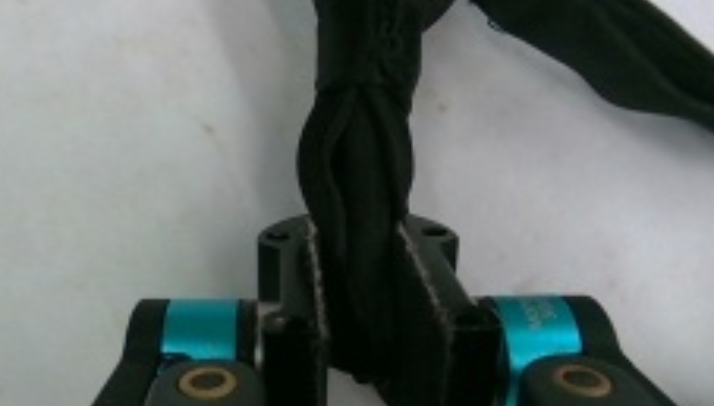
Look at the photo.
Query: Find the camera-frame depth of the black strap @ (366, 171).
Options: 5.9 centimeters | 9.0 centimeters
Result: 9.0 centimeters
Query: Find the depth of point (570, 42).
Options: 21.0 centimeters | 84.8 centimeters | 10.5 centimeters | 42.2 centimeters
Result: 10.5 centimeters
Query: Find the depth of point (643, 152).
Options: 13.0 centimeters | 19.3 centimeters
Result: 13.0 centimeters
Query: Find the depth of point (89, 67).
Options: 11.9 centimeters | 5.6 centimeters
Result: 11.9 centimeters
